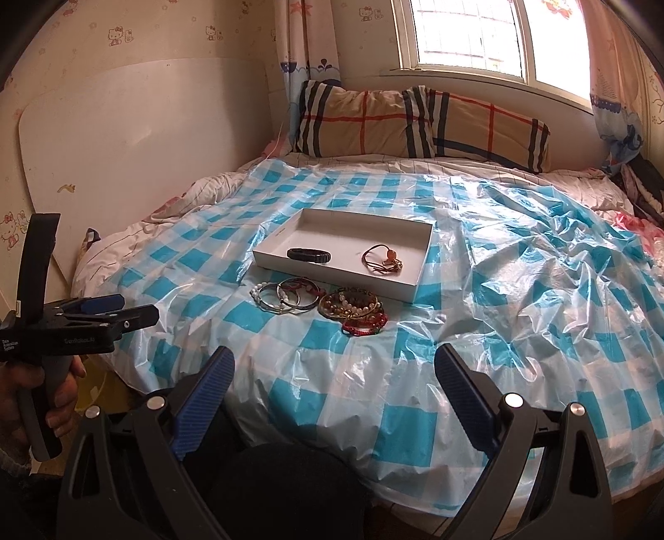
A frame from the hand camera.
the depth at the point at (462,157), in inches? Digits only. 35.9
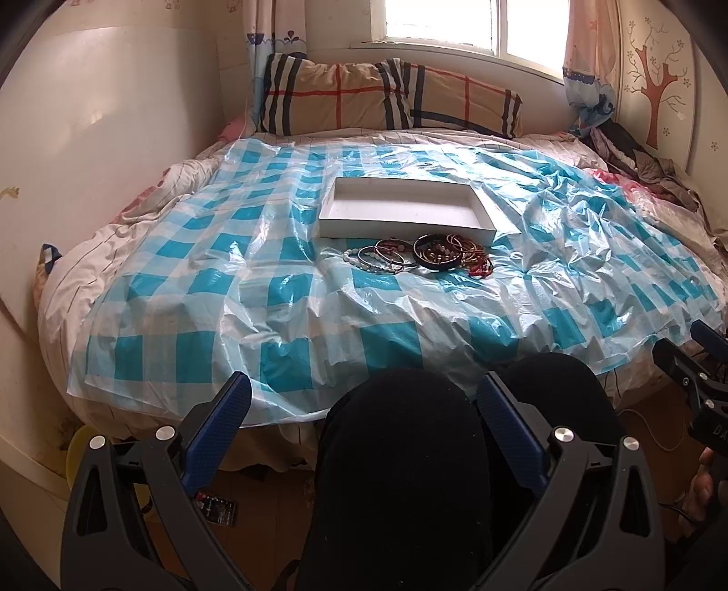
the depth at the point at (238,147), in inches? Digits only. 30.6
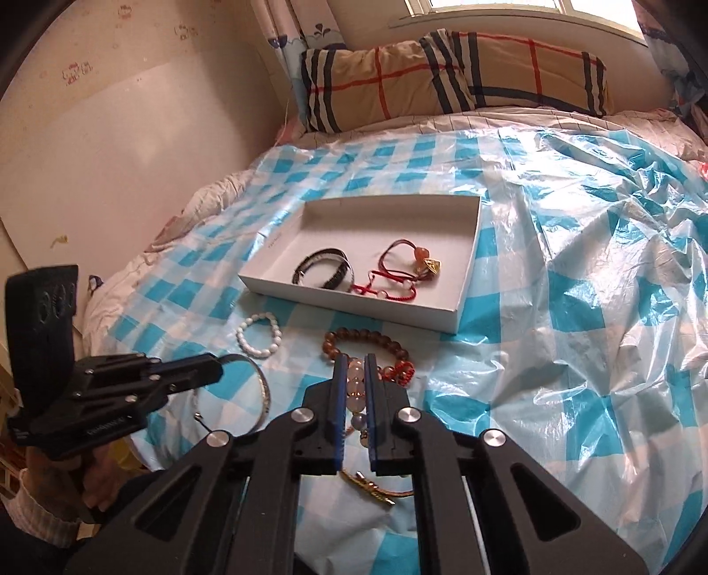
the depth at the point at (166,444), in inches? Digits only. 8.6
